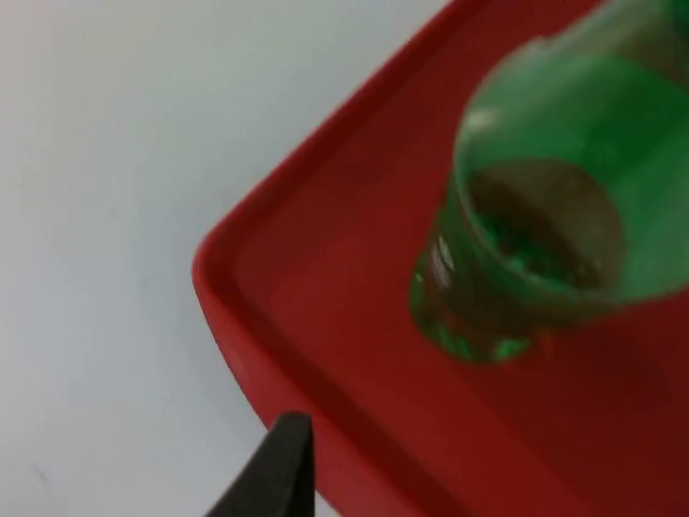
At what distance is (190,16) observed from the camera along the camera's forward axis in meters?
0.340

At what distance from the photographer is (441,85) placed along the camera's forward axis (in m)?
0.322

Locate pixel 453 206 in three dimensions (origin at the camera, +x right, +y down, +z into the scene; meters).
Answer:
(0.025, -0.016, 0.151)

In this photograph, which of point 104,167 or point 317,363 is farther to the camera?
point 104,167

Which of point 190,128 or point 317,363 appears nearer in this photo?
point 317,363

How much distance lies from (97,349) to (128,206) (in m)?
0.069

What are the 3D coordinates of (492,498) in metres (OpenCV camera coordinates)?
(0.063, 0.093, 0.279)

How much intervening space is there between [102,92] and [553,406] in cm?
26.3

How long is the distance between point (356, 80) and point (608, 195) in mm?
226

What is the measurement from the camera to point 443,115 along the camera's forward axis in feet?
1.048

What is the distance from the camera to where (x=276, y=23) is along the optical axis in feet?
1.109

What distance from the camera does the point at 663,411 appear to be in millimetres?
284

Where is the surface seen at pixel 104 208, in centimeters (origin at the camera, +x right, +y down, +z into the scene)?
(-11.4, -3.3, 31.7)

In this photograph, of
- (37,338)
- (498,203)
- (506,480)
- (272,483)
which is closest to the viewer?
(272,483)

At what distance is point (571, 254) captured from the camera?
13.4 centimetres

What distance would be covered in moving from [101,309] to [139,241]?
0.036 metres

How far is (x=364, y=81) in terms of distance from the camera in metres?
0.328

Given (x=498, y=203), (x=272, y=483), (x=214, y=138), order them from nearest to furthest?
(x=272, y=483) < (x=498, y=203) < (x=214, y=138)

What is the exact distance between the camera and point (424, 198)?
0.310 m

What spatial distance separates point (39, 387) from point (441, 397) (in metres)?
0.181

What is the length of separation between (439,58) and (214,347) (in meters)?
0.176

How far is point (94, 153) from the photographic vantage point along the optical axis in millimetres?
324

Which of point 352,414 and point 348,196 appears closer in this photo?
point 352,414
